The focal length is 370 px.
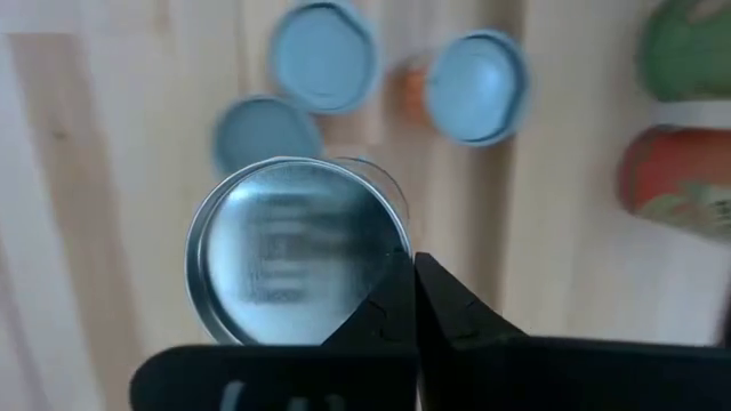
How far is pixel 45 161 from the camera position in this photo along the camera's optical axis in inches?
9.25

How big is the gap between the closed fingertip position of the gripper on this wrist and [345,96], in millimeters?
150

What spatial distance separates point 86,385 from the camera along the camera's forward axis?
0.279m

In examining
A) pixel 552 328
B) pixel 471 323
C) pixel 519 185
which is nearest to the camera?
pixel 471 323

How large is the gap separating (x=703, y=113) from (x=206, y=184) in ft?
1.135

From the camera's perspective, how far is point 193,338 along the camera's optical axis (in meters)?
0.284

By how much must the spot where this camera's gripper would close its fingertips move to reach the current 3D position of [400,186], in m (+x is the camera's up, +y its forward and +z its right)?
(0.034, 0.172, 0.012)

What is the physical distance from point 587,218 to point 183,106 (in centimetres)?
28.6

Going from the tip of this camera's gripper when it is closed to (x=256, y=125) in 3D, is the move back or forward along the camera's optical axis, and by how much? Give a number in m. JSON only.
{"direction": "forward", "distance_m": 0.118}

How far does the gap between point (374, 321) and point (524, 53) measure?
0.215 meters

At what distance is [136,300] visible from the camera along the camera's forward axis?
0.882 feet

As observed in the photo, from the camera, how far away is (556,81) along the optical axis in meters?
0.231

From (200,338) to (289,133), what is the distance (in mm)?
177

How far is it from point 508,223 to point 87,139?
0.282 metres

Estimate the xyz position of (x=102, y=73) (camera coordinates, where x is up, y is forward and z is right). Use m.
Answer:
(0.083, 0.228, -0.166)

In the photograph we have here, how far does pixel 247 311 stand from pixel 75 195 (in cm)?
19.5

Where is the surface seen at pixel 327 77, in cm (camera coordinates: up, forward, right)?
(7.9, 22.7, -2.6)

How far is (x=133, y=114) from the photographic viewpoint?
0.777 feet

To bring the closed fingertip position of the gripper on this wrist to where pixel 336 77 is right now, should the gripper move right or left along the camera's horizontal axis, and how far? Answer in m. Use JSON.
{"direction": "left", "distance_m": 0.031}

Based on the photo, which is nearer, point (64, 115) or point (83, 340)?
point (64, 115)

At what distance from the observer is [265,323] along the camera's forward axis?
0.129m

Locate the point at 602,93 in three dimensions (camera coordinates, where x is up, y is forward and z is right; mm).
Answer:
(74, 238, 150)

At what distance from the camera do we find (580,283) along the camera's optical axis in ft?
0.904

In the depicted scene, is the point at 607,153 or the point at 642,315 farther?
the point at 642,315

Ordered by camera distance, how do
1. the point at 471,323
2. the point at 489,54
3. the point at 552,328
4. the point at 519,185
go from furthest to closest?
the point at 552,328, the point at 519,185, the point at 489,54, the point at 471,323

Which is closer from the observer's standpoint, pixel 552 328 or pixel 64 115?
pixel 64 115

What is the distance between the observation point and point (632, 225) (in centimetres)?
26.9
